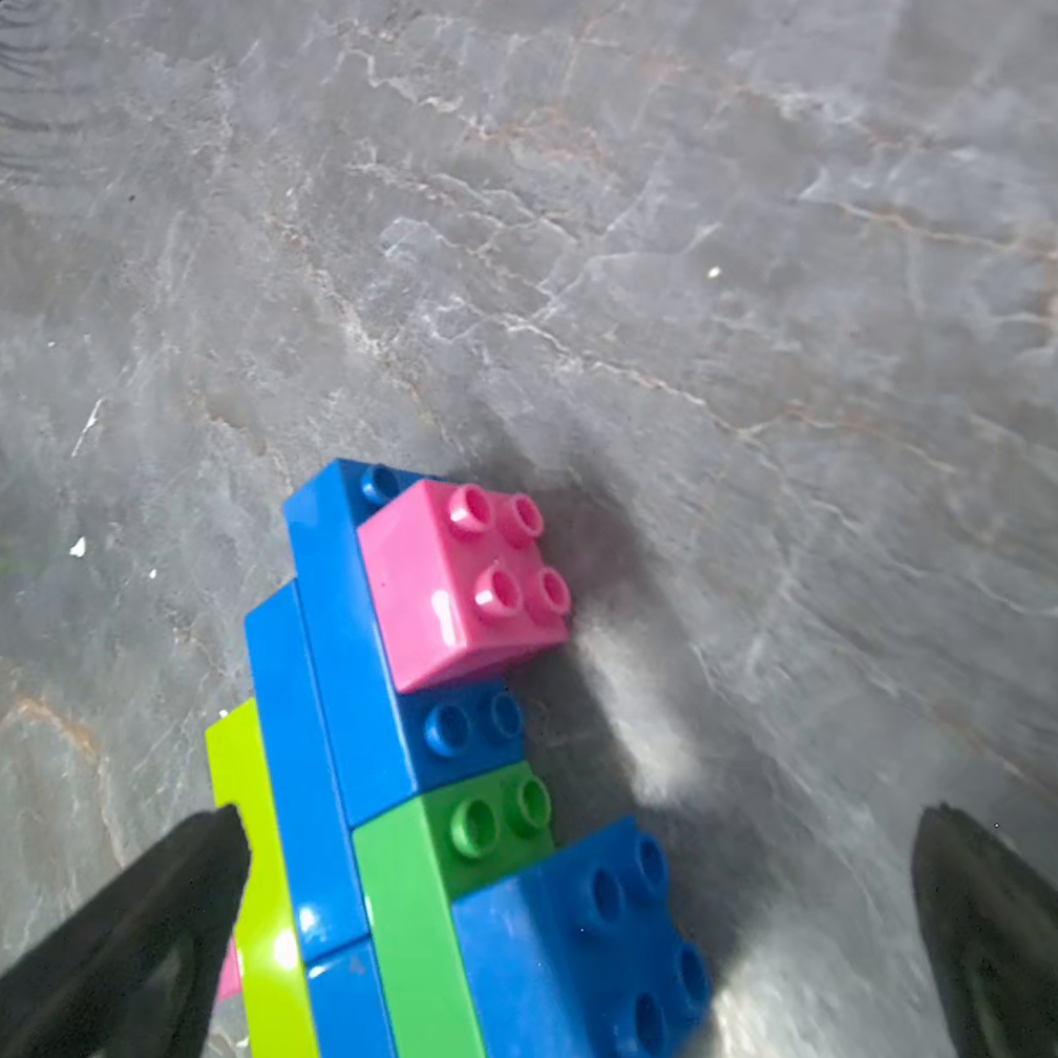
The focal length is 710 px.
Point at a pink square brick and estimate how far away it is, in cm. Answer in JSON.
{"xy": [470, 600], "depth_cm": 12.5}
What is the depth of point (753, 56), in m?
0.144
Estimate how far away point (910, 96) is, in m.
0.126
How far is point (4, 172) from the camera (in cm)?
37.9
